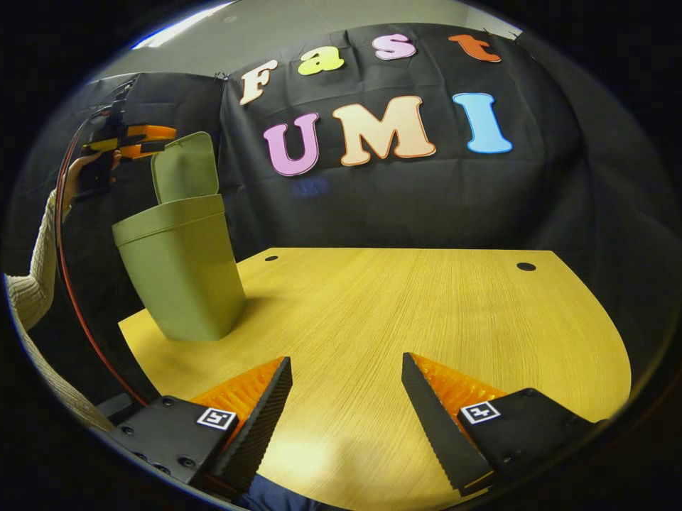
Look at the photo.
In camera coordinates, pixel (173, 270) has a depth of 31.8 centimeters.
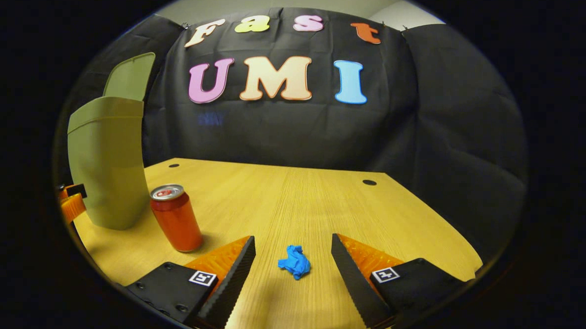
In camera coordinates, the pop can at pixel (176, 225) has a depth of 16.5 centimeters.
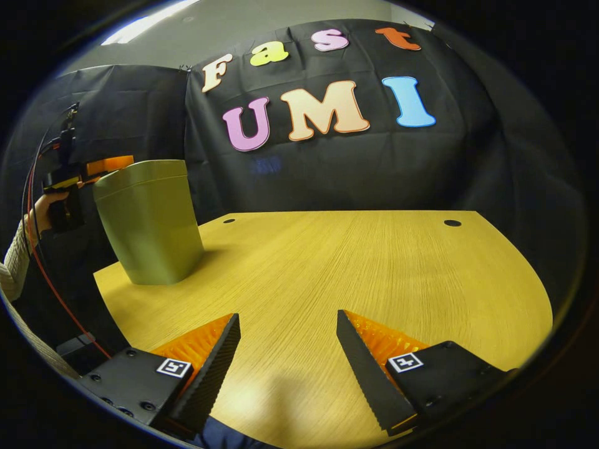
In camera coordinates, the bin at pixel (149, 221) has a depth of 32.4 centimeters.
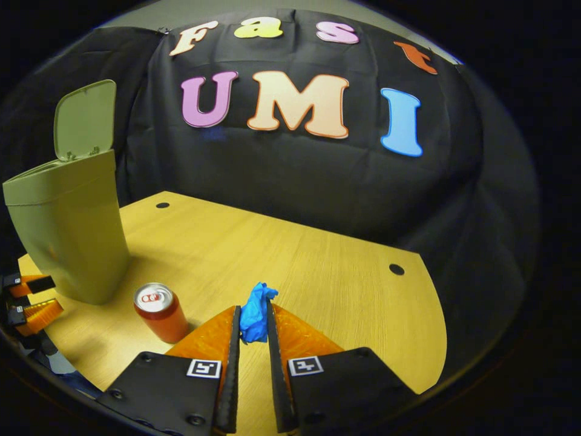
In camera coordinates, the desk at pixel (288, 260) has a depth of 50.1 centimeters.
